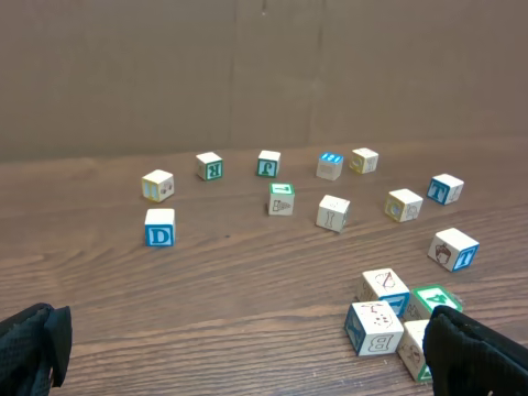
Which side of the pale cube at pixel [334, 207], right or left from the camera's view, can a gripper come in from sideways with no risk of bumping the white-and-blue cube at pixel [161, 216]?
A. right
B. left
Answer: A.
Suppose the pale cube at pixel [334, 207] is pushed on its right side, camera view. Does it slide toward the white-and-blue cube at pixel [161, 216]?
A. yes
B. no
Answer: A.
